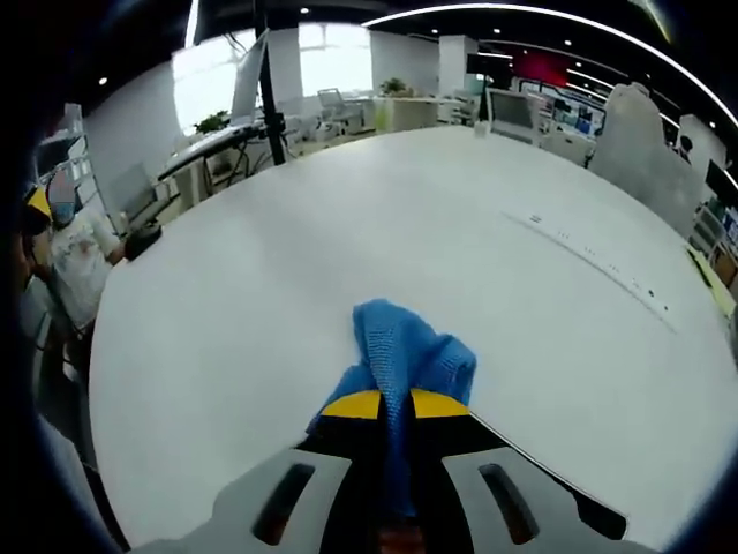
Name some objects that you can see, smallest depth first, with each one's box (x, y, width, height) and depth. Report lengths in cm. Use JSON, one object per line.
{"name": "white desk", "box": [158, 122, 105, 87], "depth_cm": 111.4}
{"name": "green potted plant", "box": [195, 111, 33, 24], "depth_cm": 154.0}
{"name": "white desk", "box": [375, 97, 87, 35], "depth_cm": 290.4}
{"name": "green potted plant", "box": [381, 77, 26, 20], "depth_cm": 296.5}
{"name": "office chair", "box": [317, 89, 45, 46], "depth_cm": 313.7}
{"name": "white desk", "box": [344, 96, 32, 36], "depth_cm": 334.0}

